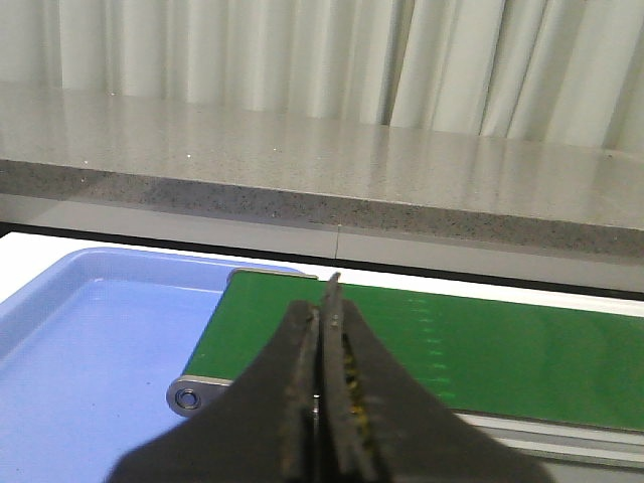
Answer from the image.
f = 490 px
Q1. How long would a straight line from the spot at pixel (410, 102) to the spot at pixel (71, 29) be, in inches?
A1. 31.5 inches.

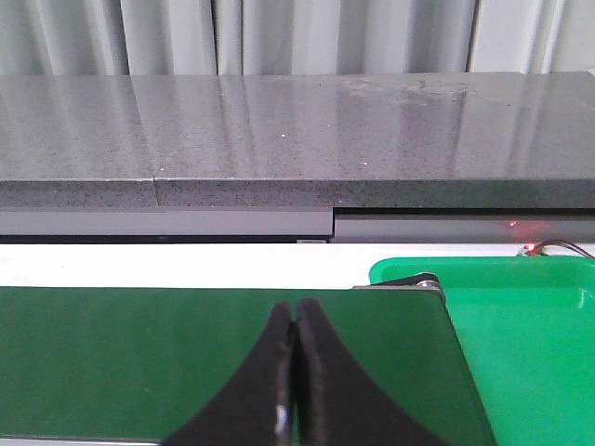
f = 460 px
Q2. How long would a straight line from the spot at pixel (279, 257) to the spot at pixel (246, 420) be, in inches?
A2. 20.1 inches.

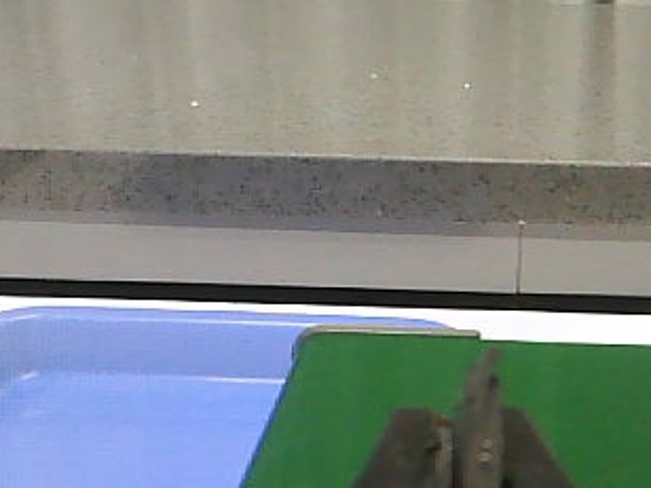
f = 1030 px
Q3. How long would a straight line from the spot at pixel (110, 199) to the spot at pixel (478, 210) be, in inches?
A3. 8.5 inches.

